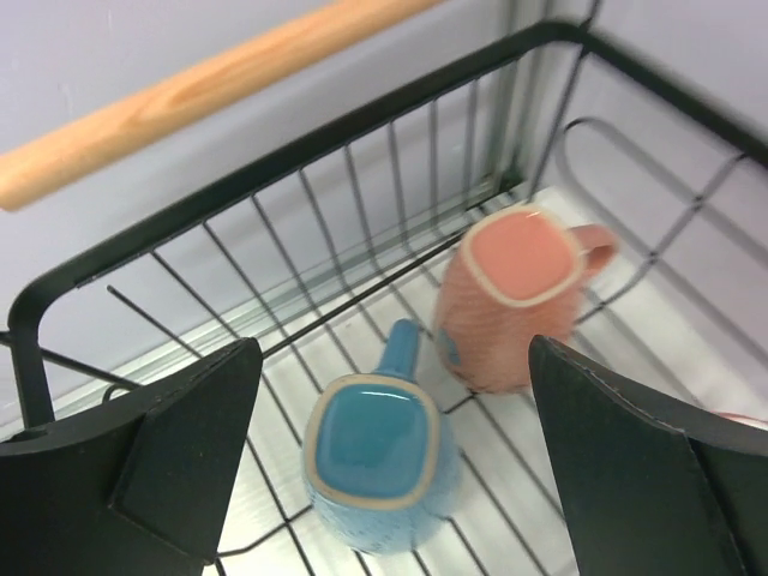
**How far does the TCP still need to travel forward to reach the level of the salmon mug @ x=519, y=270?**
6.0 cm

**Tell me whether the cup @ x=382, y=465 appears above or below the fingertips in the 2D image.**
below

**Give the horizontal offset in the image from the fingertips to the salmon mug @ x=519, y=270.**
right: 5.6 cm

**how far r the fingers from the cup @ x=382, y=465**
5.5 cm

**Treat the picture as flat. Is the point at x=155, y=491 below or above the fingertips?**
below

